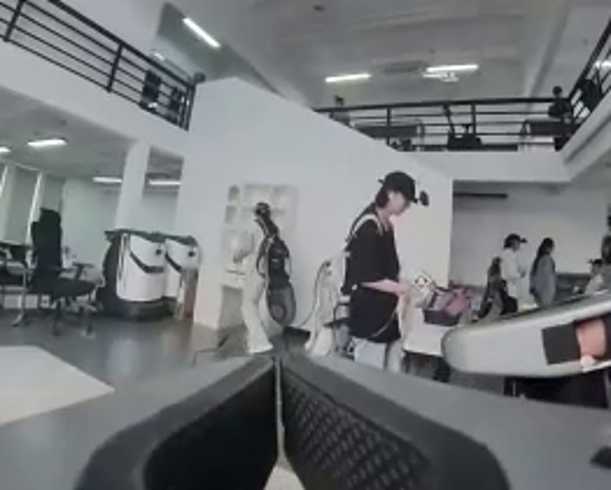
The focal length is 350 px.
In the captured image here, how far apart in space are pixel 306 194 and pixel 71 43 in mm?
3577

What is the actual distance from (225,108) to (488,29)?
5602mm

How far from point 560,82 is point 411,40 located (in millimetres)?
3691

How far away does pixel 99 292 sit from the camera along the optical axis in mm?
3849

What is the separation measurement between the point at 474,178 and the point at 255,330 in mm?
3678

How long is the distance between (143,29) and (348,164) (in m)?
3.719

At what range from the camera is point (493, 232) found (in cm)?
532.1

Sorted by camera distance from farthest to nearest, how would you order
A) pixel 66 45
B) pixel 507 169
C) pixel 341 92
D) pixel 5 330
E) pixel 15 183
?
pixel 341 92 → pixel 15 183 → pixel 507 169 → pixel 66 45 → pixel 5 330

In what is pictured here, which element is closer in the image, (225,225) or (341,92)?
(225,225)

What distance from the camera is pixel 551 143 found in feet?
15.117

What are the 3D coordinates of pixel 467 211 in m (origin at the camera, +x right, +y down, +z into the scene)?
(2.610, -0.481, 5.447)

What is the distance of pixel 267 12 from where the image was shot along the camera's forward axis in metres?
6.264

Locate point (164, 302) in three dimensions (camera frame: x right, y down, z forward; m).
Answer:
(-1.795, 0.781, 4.339)

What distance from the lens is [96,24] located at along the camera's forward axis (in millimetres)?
3424

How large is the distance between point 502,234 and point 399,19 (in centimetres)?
455.2

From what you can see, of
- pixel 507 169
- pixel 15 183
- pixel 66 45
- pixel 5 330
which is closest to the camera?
pixel 5 330

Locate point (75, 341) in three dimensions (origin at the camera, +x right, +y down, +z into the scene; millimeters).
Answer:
(-2061, 968, 2837)

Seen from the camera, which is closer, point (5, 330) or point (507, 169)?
point (5, 330)

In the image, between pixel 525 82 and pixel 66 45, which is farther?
pixel 525 82

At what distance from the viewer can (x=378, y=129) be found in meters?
5.664

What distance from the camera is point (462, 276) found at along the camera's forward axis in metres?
5.456

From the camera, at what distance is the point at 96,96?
3635 millimetres

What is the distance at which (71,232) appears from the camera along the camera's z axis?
709.3 cm
